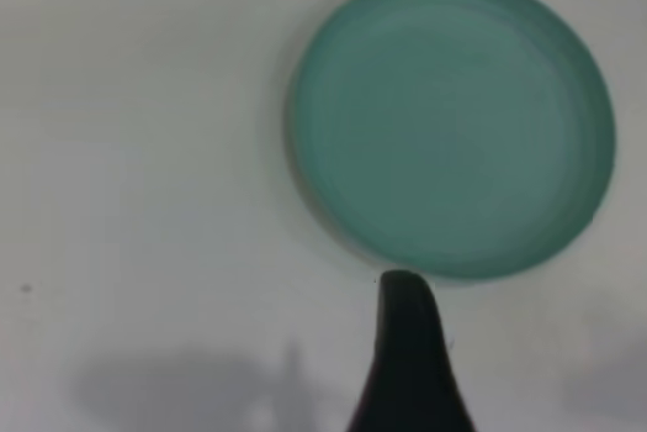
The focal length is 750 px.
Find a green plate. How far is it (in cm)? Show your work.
Position in the image: (451, 125)
Edges: (296, 79), (612, 168)
Apparent span = √((612 - 296)² + (168 - 79)²) = 328 px
Real span ≈ 20.3 cm
Depth = focal length × real span / apparent span = 750 × 20.3 / 328 = 46.4 cm
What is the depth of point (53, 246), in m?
0.445
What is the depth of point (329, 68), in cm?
48.5
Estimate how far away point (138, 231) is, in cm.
45.2
